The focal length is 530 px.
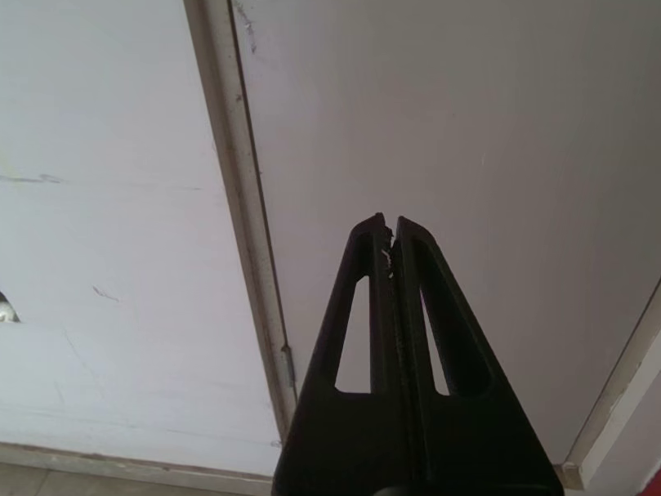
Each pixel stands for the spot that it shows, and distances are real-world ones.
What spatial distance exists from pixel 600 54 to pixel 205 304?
57.5cm

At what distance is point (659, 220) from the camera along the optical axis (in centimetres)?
59.9

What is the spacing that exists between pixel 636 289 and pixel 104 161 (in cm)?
67.3

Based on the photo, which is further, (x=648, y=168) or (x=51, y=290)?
(x=51, y=290)

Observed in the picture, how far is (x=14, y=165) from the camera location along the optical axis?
650 millimetres

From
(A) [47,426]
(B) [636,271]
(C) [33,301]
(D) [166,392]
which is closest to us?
(B) [636,271]

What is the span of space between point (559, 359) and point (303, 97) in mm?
538

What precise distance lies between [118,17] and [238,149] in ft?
0.592

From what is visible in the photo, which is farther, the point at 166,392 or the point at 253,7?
the point at 166,392

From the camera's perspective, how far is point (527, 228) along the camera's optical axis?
2.081 feet

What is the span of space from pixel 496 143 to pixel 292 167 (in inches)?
9.11

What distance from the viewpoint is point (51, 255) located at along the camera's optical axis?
2.461ft

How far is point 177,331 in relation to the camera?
2.700ft

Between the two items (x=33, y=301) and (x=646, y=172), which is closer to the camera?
(x=646, y=172)

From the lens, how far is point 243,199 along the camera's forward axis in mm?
671

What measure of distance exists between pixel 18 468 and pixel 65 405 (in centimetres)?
36.1

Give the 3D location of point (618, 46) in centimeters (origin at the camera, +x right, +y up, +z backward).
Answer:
(26.5, 18.5, -48.3)

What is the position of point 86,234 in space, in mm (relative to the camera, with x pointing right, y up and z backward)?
(-320, 18, -711)

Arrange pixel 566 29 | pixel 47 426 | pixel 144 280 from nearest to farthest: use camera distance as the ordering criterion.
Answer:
pixel 566 29 → pixel 144 280 → pixel 47 426

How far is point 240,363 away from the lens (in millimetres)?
856

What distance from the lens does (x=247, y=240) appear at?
712mm

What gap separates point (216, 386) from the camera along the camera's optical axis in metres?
0.917

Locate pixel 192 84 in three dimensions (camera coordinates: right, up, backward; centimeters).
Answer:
(-13.7, 16.4, -54.3)
